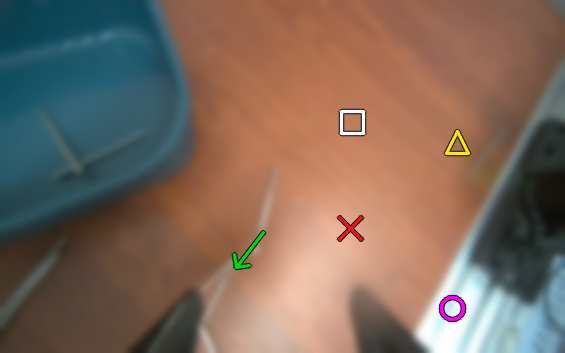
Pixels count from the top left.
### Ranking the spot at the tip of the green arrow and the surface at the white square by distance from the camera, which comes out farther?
The surface at the white square

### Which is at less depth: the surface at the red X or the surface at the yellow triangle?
The surface at the red X

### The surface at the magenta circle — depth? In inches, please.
7.7 in

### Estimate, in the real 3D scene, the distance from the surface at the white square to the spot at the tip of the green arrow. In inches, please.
7.0 in

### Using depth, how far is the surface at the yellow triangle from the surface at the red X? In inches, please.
6.3 in

